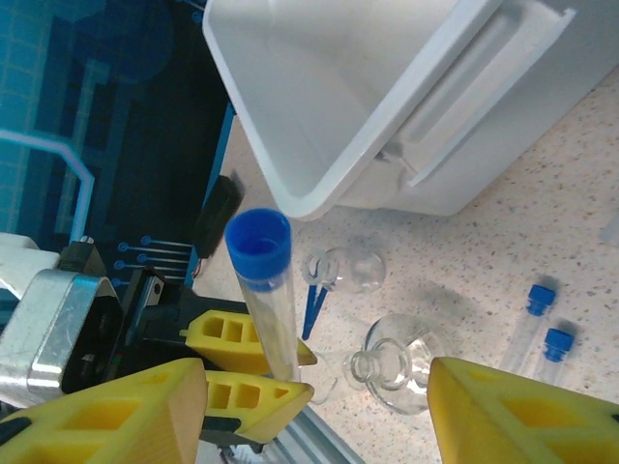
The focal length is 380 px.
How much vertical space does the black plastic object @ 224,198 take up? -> 1.1 in.
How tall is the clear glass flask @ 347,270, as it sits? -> 2.9 in.
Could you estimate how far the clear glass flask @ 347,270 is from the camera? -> 14.7 in.
